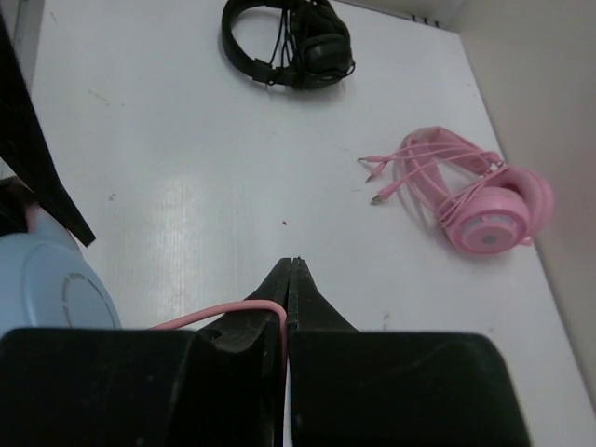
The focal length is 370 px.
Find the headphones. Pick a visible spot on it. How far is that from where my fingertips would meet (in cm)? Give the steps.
Where the fingertips would meet: pixel (291, 267), depth ≈ 14.9 cm
Headphones: pixel (315, 34), depth ≈ 50.0 cm
Ahead = object depth - fingertip depth = 50.0 - 14.9 = 35.1 cm
Right of the fingertips ≈ 1.8 cm
Down from the fingertips ≈ -27.5 cm
Straight-line distance = sqrt(ahead^2 + right^2 + down^2) = sqrt(35.1^2 + 1.8^2 + (-27.5)^2) = 44.6 cm
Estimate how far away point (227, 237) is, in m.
0.408
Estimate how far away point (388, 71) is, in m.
0.614
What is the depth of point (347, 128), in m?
0.532
